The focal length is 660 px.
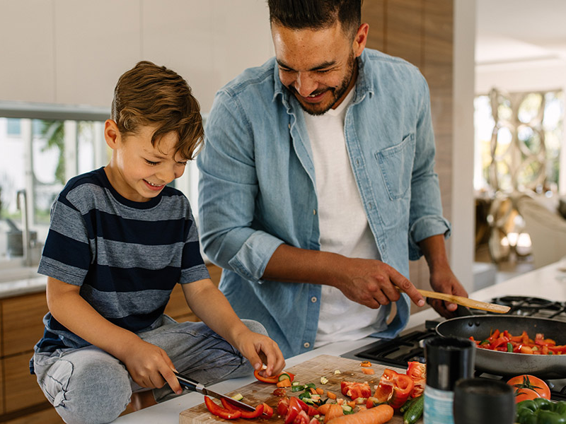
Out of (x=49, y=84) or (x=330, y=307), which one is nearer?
(x=330, y=307)

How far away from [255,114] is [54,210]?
0.58 metres

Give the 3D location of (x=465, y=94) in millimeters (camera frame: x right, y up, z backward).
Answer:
(1322, 857, -4847)

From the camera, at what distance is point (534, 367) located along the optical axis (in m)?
1.19

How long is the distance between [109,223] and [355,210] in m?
0.65

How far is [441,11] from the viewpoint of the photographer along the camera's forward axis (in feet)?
14.9

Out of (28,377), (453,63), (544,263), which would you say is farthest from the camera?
(544,263)

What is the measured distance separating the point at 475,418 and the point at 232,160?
3.40ft

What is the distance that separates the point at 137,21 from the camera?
3059mm

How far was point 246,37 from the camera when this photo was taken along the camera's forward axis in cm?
356

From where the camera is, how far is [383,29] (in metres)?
3.89

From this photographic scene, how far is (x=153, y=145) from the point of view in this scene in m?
1.27

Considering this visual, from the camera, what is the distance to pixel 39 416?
8.55ft

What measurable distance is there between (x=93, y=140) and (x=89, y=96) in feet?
3.00

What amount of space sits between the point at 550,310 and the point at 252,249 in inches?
36.7

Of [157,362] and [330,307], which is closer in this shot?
[157,362]

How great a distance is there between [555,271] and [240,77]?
1.78m

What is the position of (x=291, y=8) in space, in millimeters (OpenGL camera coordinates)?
(18, 421, -1361)

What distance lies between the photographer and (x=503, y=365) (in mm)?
1208

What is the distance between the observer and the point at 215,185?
1598 millimetres

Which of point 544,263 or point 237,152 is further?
point 544,263

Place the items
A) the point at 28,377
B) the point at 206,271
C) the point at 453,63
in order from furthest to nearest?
the point at 453,63, the point at 28,377, the point at 206,271

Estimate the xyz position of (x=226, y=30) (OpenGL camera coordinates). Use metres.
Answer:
(-0.30, 0.97, -3.47)
